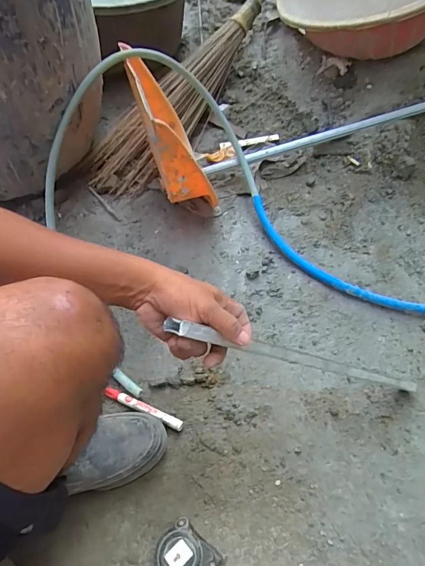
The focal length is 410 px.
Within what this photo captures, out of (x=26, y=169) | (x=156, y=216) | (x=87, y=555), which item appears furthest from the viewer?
(x=156, y=216)

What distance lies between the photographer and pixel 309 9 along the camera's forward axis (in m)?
1.046

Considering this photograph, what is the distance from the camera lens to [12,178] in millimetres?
808

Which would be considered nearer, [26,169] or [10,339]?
[10,339]

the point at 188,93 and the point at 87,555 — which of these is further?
the point at 188,93

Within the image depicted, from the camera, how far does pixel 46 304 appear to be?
26.8 cm

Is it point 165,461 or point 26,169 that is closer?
point 165,461

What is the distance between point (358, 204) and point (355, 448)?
53.0 cm

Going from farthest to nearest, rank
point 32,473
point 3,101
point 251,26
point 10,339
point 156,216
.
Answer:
point 251,26 → point 156,216 → point 3,101 → point 32,473 → point 10,339

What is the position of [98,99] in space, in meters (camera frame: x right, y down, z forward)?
(-0.228, -0.368, 0.819)

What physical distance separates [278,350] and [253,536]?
0.295m

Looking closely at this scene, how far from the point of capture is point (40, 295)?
0.271 m

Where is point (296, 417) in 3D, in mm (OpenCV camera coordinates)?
(142, 224, 681)

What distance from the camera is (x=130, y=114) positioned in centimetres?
97.1

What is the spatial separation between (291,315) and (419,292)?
28.0 centimetres

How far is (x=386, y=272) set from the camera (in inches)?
32.73

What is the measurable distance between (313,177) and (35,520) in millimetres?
859

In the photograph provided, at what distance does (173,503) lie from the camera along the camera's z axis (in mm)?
609

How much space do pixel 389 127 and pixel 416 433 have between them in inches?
27.37

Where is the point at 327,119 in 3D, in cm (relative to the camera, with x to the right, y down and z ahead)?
(28.7, -40.7, 99.5)

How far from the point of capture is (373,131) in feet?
3.118

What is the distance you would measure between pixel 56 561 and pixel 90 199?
0.680 meters

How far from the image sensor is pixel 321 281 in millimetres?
797
